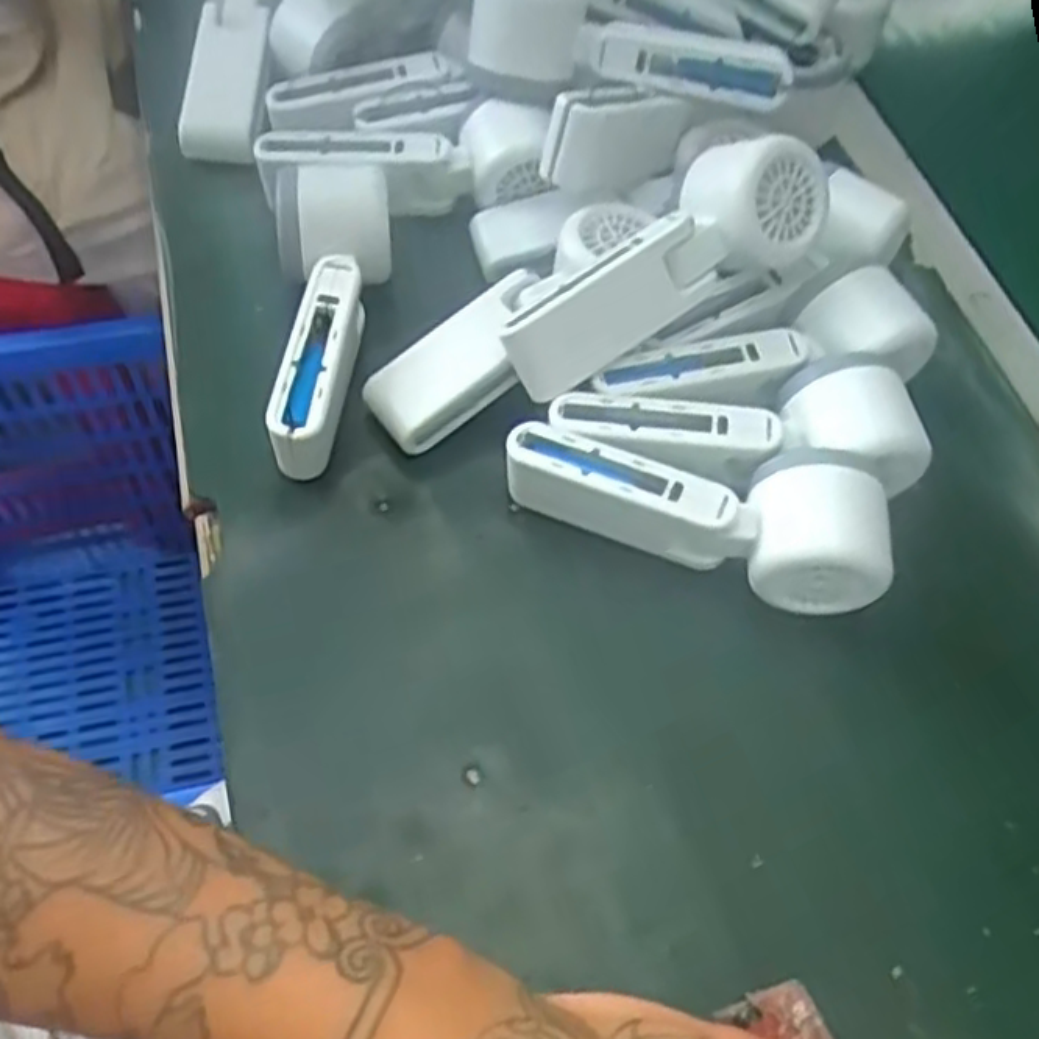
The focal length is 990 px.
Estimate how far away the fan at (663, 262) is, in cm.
45.2
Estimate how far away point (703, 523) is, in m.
0.396
